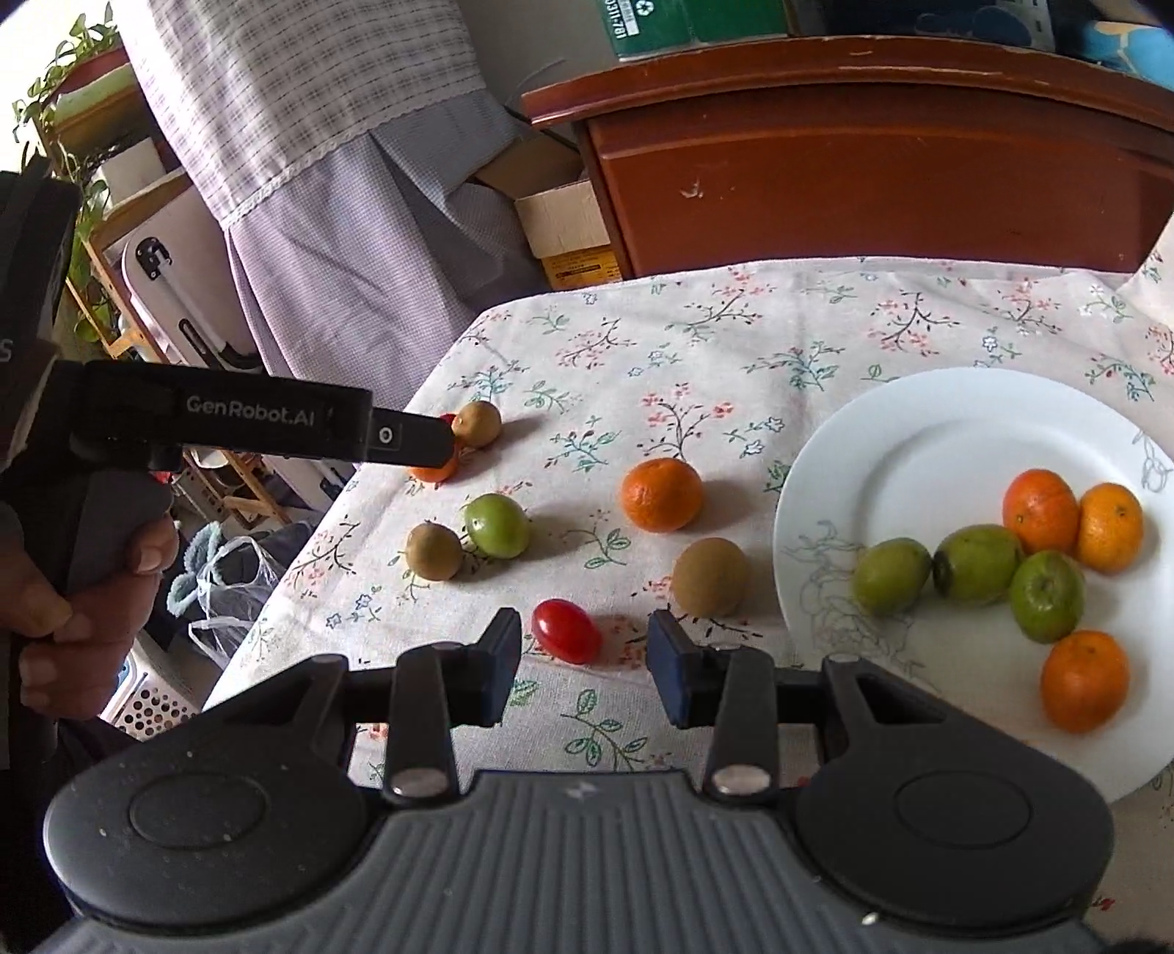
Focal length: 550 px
When swapping the red cherry tomato at (564,630) and the green fruit at (890,574), which object travels toward the left of the frame: the green fruit at (890,574) or the red cherry tomato at (564,630)? Return JSON.
Answer:
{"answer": "the green fruit"}
Would the green fruit at (890,574) be right of centre in a horizontally flipped copy of this image? Return JSON.
Answer:
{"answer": "no"}
Sweeping your eyes across from the left edge, would the white plate at (923,455) be seen before or after the midpoint? Return JSON.
Answer:
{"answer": "after"}
